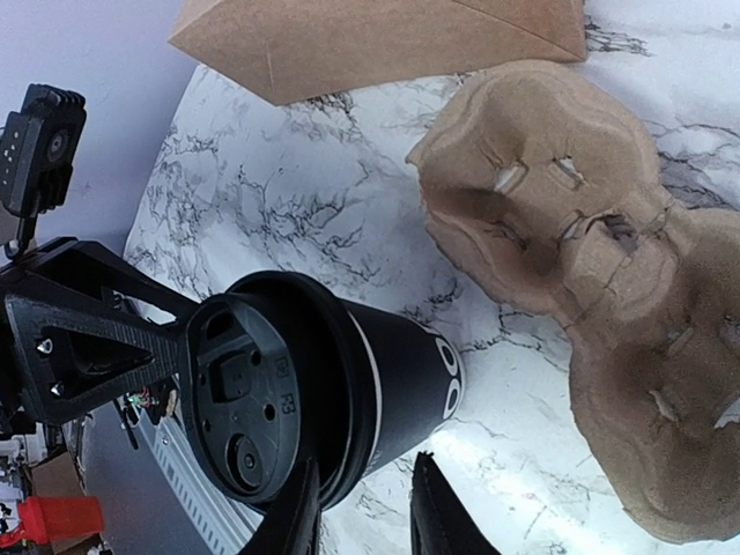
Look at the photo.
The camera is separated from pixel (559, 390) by 17 cm.
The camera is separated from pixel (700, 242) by 11 cm.
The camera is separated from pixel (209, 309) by 13 cm.
